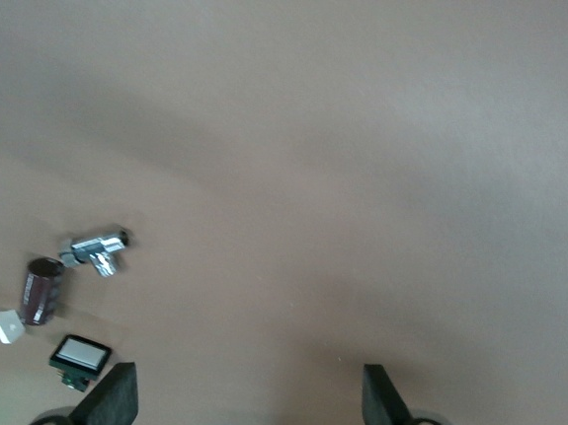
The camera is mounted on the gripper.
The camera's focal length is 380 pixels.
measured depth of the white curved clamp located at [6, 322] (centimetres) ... 37.6
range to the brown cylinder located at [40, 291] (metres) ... 0.346
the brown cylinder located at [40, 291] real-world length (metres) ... 0.065
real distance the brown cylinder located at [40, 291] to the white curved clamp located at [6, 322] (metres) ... 0.070
